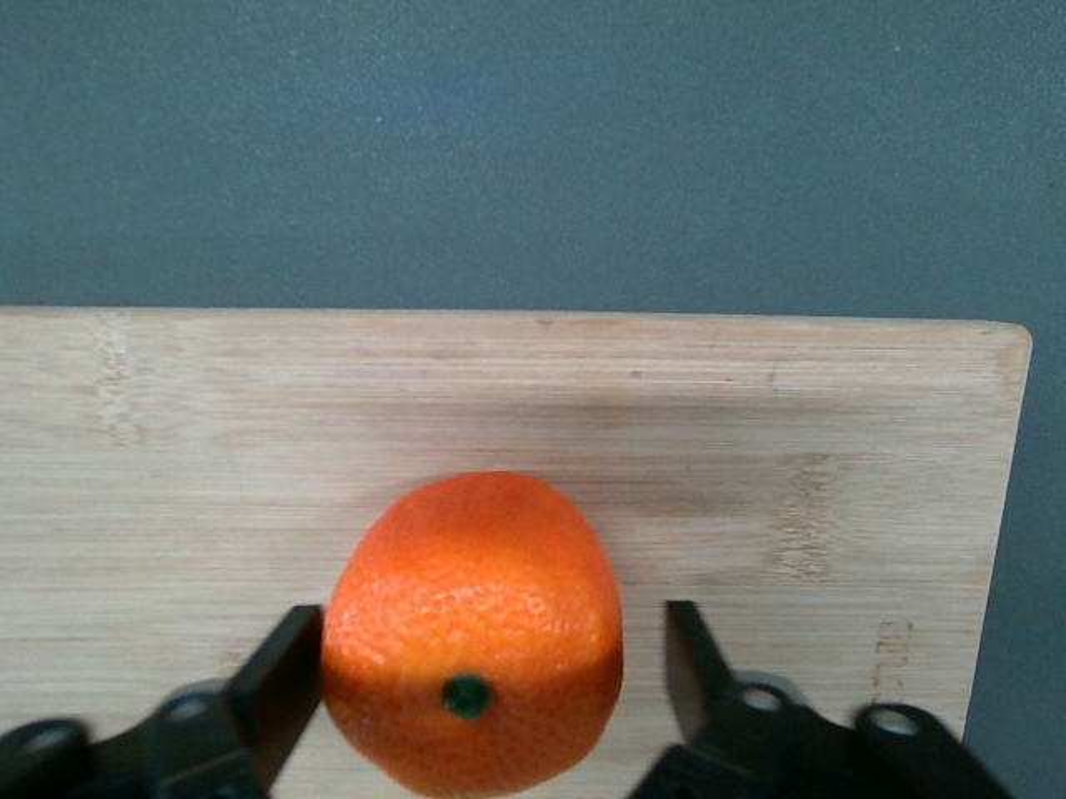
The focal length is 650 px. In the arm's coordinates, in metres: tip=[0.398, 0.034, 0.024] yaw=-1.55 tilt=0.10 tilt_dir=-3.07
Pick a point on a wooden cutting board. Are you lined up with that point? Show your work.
Wooden cutting board: at (800, 431)
Where the gripper would land: (497, 650)
Offset right in the picture ≈ 0.082 m
Offset up in the picture ≈ 0.051 m
Picture right, in the arm's axes = (cos(yaw), sin(yaw)) = (cos(-1.55), sin(-1.55)) = (0.021, -1.000)
Picture up, in the arm's axes = (-sin(yaw), cos(yaw)) = (1.000, 0.021)
Move = offset right · picture right + offset up · picture up = 0.082 · (0.021, -1.000) + 0.051 · (1.000, 0.021) = (0.053, -0.081) m
New position = tip + move = (0.398, 0.034) + (0.053, -0.081) = (0.451, -0.047) m
Distance to move = √(0.053² + (-0.081)²) = 0.097 m
Lined up (within 0.02 m)? 0.097 ≥ 0.02, so no
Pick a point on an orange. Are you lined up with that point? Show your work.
Orange: at (473, 630)
Where the gripper would land: (497, 650)
Offset right in the picture ≈ 0.000 m
Offset up in the picture ≈ 0.029 m
Picture right, in the arm's axes = (cos(yaw), sin(yaw)) = (cos(-1.55), sin(-1.55)) = (0.021, -1.000)
Picture up, in the arm's axes = (-sin(yaw), cos(yaw)) = (1.000, 0.021)
Move = offset right · picture right + offset up · picture up = 0.000 · (0.021, -1.000) + 0.029 · (1.000, 0.021) = (0.029, 0.001) m
New position = tip + move = (0.398, 0.034) + (0.029, 0.001) = (0.427, 0.035) m
Distance to move = √(0.029² + 0.001²) = 0.029 m
Lined up (within 0.02 m)? 0.029 ≥ 0.02, so no
